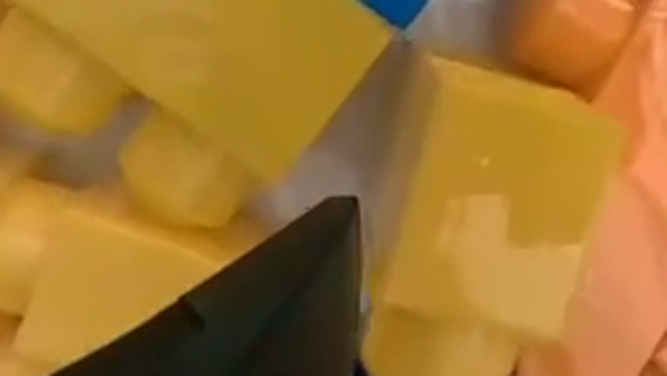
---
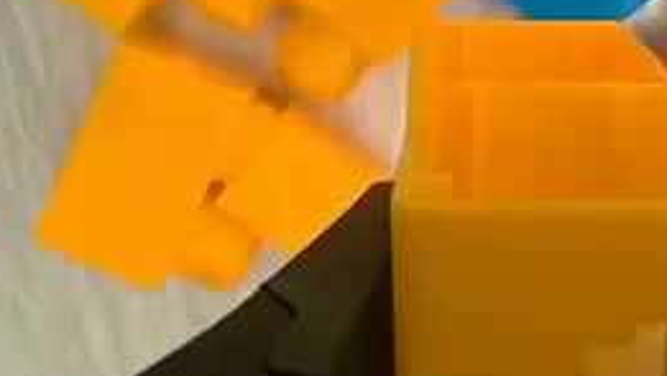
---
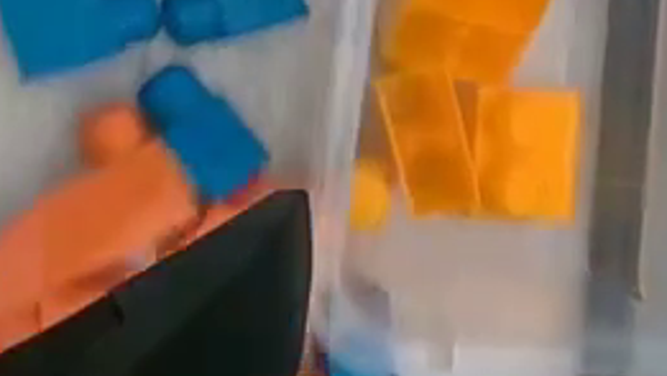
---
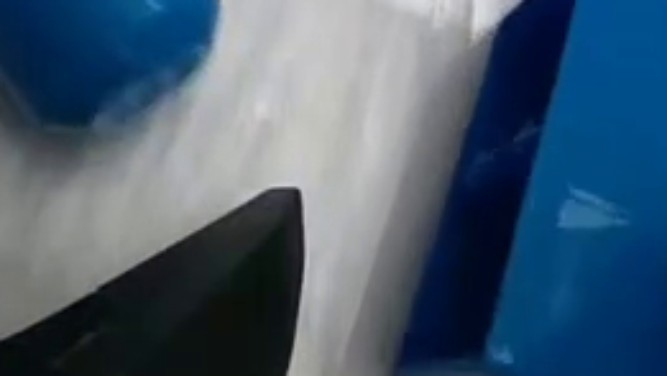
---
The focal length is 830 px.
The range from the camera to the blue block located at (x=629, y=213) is 10.1 cm.
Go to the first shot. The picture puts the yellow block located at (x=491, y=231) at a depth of 13.1 cm.
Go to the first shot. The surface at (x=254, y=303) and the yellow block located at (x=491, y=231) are 6.4 cm apart.
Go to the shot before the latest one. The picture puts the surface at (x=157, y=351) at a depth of 6.9 cm.
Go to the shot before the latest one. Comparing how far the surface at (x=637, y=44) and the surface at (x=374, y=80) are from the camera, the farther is the surface at (x=637, y=44).
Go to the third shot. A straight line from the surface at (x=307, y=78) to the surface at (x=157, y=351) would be 33.8 cm long.
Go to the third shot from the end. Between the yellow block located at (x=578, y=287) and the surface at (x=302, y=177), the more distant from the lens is the surface at (x=302, y=177).
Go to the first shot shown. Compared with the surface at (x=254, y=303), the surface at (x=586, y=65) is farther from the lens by 8.5 cm.
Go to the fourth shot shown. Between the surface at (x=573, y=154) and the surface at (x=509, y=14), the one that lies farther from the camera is the surface at (x=509, y=14).
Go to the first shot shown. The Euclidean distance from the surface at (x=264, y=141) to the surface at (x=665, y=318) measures 9.0 cm.
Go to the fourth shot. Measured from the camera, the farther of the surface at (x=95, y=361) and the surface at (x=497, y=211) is the surface at (x=497, y=211).
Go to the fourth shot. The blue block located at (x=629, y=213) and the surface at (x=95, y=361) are 6.5 cm apart.
